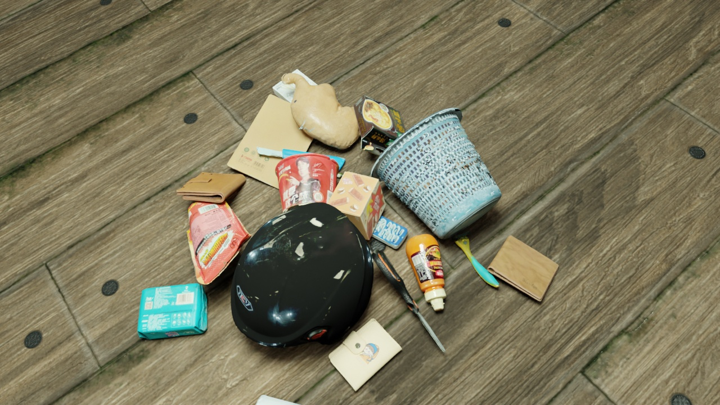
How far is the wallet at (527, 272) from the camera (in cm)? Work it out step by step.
Edge pixels: (497, 252), (550, 284)
True size parallel to the image plane ≈ 12.1 cm
Size in pixels = √((550 − 497)² + (284 − 252)²) = 62 px
Focal length ≈ 520 px
Distance from the camera = focal length × true size ÷ size in pixels = 520 × 12.1 ÷ 62 = 101.5 cm
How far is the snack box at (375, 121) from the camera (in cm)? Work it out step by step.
Edge pixels: (375, 100), (375, 154)
True size parallel to the image plane ≈ 12.4 cm
Size in pixels = 154 − 100 = 54 px
Distance from the camera = focal length × true size ÷ size in pixels = 520 × 12.4 ÷ 54 = 119.4 cm
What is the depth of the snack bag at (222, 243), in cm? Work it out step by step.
Edge pixels: (205, 202), (205, 285)
True size parallel to the image plane ≈ 16.3 cm
Size in pixels = 285 − 202 = 83 px
Distance from the camera = focal length × true size ÷ size in pixels = 520 × 16.3 ÷ 83 = 102.1 cm
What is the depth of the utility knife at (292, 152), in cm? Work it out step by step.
Edge pixels: (256, 148), (344, 164)
True size parallel to the image plane ≈ 20.1 cm
Size in pixels = √((344 − 256)² + (164 − 148)²) = 89 px
Distance from the camera = focal length × true size ÷ size in pixels = 520 × 20.1 ÷ 89 = 117.4 cm
